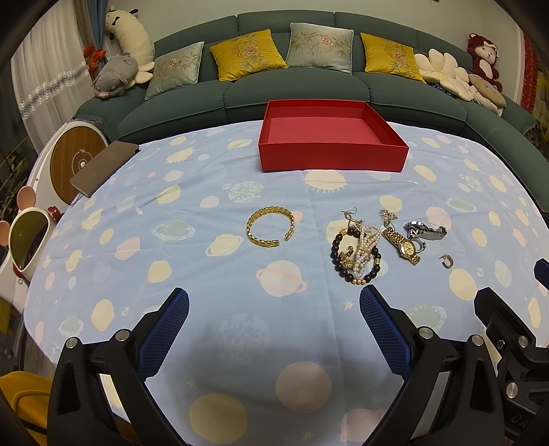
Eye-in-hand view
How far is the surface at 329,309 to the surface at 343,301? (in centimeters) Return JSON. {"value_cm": 1.6}
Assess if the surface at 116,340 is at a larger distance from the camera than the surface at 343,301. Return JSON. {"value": false}
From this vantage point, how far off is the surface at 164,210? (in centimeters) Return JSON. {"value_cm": 29.7}
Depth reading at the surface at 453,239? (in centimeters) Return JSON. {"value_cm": 21.3}
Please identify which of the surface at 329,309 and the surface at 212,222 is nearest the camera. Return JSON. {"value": "surface at 329,309"}
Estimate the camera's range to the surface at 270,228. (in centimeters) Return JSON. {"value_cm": 25.5}
